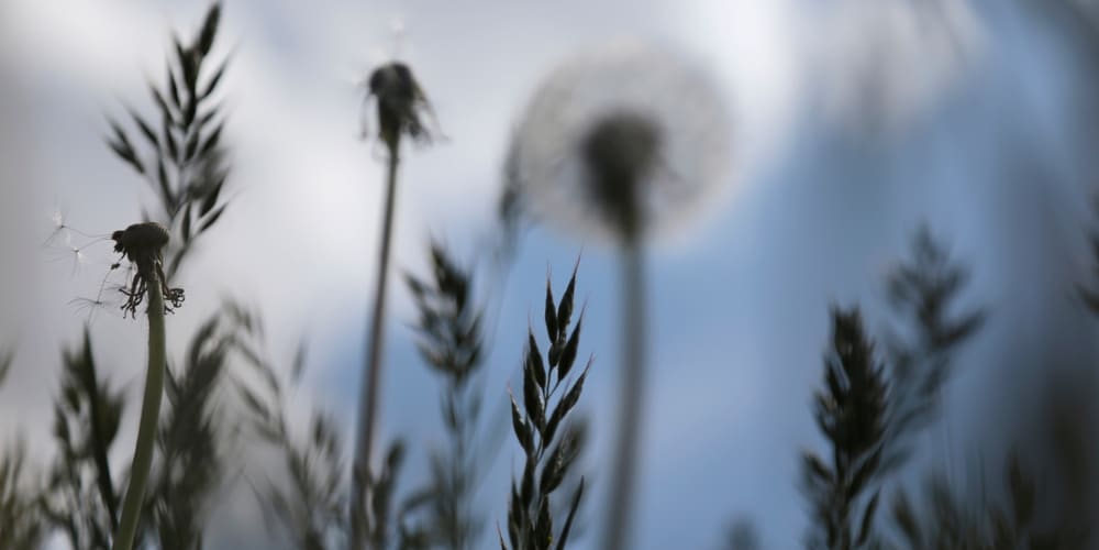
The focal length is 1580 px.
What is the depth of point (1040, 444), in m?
0.40
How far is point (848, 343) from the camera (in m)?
0.33
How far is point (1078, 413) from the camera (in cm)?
40.7
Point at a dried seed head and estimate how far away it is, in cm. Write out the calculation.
Position in the image: (146, 264)
Edges: (137, 223), (166, 311)
Size in pixels = √((166 − 137)² + (311 − 223)²) = 93 px
True size ≈ 1.8 cm
Depth = focal length × true size / size in pixels = 1580 × 1.8 / 93 = 30.6 cm
